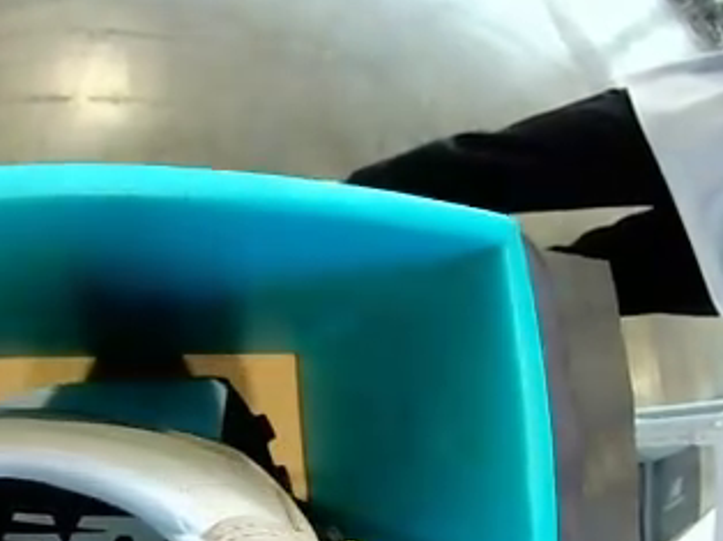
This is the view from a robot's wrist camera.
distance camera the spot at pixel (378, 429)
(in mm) It's about 154 mm away.
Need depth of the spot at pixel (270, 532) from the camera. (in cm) I'd say 7.1 cm.
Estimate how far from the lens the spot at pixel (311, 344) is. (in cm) About 19.9 cm.
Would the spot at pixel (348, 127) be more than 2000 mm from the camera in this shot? no
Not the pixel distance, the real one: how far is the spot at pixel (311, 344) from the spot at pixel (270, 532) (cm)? Straight line: 12.9 cm.
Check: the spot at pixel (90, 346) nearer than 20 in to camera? yes
